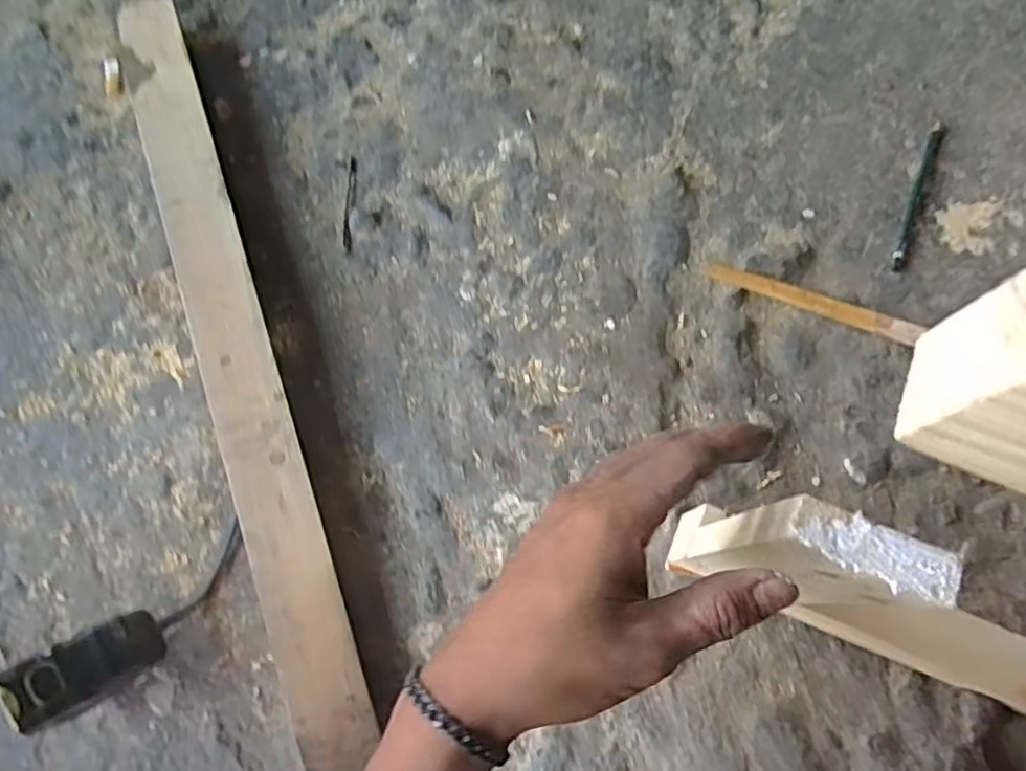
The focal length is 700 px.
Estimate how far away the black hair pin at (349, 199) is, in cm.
56.5
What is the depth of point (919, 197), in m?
0.570
